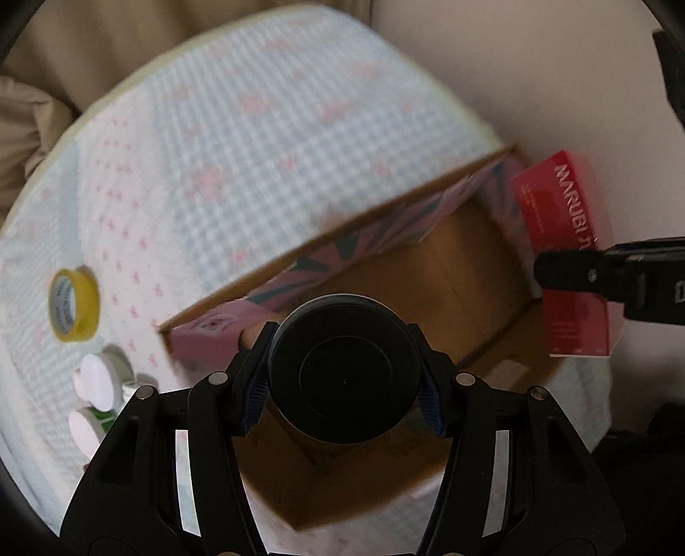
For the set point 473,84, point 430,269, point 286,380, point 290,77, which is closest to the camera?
point 286,380

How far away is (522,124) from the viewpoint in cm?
35.9

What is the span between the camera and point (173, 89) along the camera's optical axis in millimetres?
300

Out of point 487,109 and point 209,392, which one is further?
point 487,109

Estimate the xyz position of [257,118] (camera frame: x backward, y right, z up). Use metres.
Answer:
(-0.294, -0.110, 0.194)

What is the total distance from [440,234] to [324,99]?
0.233m

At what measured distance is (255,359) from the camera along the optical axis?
91 millimetres

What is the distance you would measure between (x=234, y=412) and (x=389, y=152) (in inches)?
11.90

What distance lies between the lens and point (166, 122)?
28.8 cm

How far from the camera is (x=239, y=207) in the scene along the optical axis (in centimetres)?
27.0

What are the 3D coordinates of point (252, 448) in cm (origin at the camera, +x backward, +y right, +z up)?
(-18.3, -7.9, -16.2)

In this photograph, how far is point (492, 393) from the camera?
67 millimetres

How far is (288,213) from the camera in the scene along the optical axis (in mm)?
271

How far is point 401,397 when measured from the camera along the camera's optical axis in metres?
0.088

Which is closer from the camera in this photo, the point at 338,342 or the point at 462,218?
the point at 338,342

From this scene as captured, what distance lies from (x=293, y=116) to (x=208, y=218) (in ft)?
0.548

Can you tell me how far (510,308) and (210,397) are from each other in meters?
0.302

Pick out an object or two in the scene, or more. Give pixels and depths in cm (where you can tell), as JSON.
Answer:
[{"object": "yellow tape roll", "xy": [75, 304]}, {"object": "open cardboard box", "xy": [471, 274], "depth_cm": 26.3}, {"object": "black jar", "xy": [345, 370], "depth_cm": 8.9}, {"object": "carton", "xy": [565, 240]}, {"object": "blue-checked cloth", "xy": [257, 141], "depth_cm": 28.7}]
